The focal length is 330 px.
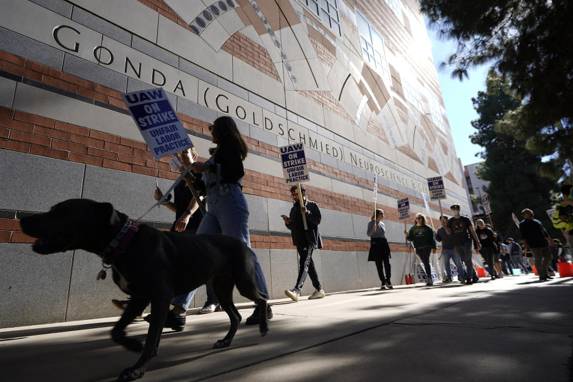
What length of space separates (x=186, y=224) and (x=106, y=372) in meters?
2.13

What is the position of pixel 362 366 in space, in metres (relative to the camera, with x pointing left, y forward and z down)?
(-0.38, 1.65, 0.89)

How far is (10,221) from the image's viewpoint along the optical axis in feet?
12.4

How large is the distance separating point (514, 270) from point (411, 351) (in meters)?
17.6

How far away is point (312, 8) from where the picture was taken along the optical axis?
10516 millimetres

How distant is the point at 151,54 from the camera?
5.73 m

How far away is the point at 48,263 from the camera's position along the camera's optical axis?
3.93 metres

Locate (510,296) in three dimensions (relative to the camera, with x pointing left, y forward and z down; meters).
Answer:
(-3.12, 4.52, 1.47)

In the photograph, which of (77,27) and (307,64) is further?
(307,64)

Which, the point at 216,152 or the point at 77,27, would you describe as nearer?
the point at 216,152

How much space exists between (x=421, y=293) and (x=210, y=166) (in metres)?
4.55

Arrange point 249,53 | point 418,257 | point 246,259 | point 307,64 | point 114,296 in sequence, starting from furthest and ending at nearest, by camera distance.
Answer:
point 418,257
point 307,64
point 249,53
point 114,296
point 246,259

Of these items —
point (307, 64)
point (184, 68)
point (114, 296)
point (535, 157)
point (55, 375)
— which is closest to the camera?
point (55, 375)

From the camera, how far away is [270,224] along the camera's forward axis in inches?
275

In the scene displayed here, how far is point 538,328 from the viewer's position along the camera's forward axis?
2.34 metres

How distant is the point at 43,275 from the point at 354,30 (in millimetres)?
13136

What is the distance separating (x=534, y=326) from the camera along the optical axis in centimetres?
243

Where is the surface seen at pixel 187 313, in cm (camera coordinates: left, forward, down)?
(136, 446, 168)

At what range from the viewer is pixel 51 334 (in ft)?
10.1

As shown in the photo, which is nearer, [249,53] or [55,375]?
[55,375]

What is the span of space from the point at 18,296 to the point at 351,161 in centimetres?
890

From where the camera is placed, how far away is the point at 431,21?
6.98 m

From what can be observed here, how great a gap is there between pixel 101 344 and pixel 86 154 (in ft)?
9.64
